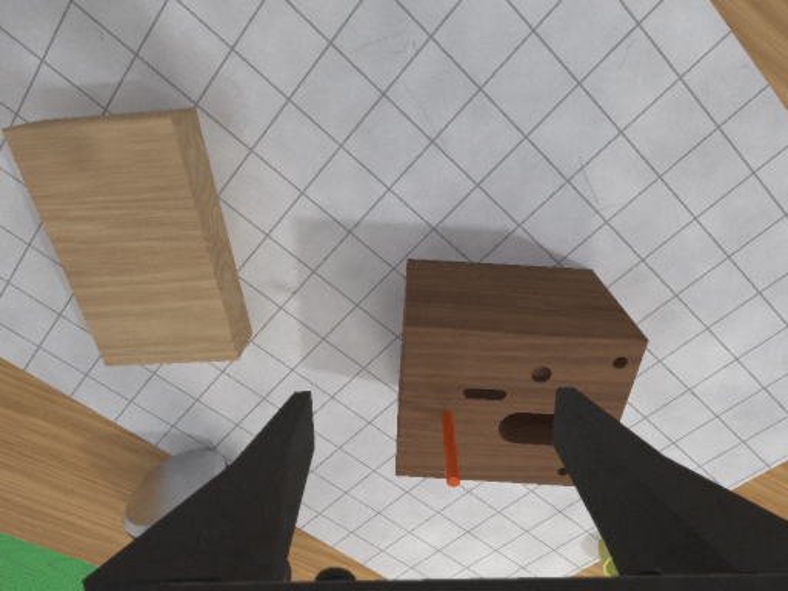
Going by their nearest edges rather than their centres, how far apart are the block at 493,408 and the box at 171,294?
8.9 cm
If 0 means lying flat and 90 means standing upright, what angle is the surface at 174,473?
90°
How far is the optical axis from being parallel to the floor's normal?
28°
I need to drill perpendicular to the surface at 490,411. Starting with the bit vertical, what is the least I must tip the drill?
0°
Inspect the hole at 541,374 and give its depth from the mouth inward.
0.4 cm
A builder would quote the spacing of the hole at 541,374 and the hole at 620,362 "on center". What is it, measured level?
3.3 cm
